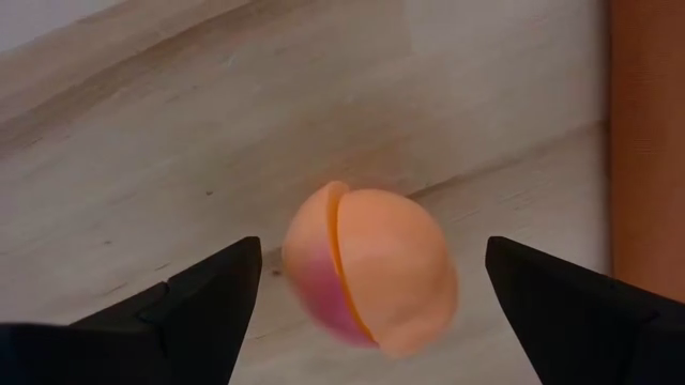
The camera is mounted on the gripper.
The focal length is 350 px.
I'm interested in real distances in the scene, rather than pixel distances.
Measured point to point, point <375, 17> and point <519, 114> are 2.5 in apart.
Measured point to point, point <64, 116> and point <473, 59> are 5.4 in apart.
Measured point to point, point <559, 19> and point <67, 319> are 8.4 in apart.
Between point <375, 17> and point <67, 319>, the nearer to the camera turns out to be point <375, 17>.
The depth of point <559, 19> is 4.6 in.
